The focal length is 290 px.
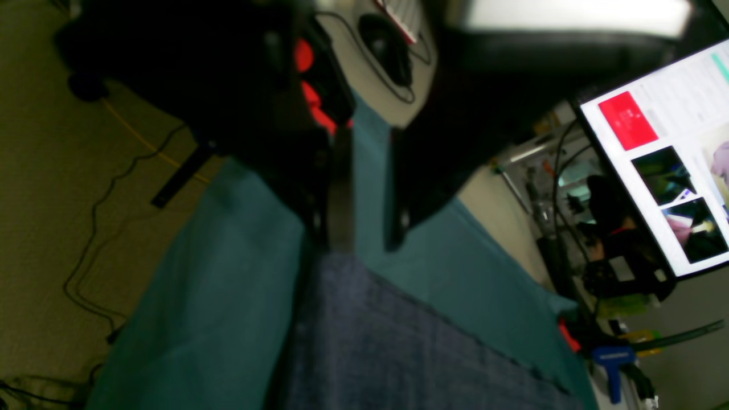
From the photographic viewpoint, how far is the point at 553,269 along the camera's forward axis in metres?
0.70

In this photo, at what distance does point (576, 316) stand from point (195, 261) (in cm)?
65.9

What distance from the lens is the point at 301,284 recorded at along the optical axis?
0.16 meters

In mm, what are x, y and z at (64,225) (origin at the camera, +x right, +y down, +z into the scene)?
(-647, 45, 654)

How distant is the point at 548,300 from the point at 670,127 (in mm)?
414

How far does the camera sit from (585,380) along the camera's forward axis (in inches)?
20.61

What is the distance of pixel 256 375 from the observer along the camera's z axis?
129 mm

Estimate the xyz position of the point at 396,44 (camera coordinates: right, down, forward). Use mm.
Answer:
(43, -222, 412)

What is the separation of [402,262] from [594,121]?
2.182ft

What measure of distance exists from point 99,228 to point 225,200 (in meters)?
0.76

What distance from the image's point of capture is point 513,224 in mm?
670

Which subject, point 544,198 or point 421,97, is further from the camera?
point 544,198

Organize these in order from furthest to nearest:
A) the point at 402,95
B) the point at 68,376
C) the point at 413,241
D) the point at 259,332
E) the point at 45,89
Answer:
the point at 45,89, the point at 68,376, the point at 402,95, the point at 413,241, the point at 259,332

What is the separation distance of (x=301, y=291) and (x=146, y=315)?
6.5 centimetres

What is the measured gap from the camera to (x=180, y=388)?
112 mm

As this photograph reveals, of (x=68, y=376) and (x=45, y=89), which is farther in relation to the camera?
(x=45, y=89)

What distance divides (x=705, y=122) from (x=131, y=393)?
33.96 inches

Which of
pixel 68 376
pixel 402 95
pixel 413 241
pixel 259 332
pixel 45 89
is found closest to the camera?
pixel 259 332

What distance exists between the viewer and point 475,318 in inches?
12.19

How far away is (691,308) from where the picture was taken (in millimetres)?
1837

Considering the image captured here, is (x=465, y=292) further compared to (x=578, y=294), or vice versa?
(x=578, y=294)

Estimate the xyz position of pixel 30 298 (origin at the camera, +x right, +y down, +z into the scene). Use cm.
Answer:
(-64.1, 17.9, 56.2)

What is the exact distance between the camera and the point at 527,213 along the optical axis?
0.85 meters
